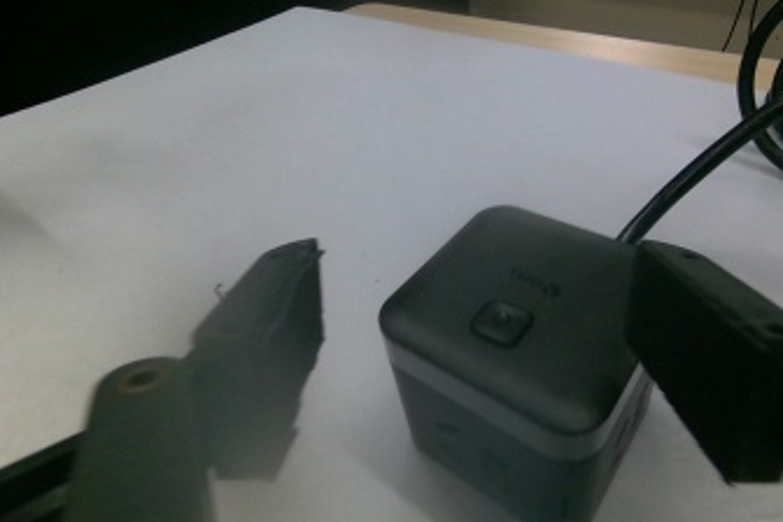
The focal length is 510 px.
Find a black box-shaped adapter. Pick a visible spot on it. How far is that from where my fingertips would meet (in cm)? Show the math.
Where the fingertips would meet: at (470, 281), depth ~ 11.2 cm
Black box-shaped adapter: at (525, 385), depth ~ 10.5 cm
Ahead = object depth - fingertip depth = 10.5 - 11.2 = -0.7 cm
Right of the fingertips ~ 1.1 cm
Down from the fingertips ~ 2.1 cm
Total distance = sqrt(ahead**2 + right**2 + down**2) = sqrt((-0.7)**2 + 1.1**2 + 2.1**2) = 2.5 cm
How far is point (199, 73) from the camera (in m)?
0.446
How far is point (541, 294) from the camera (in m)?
0.122
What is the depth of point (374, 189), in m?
0.271
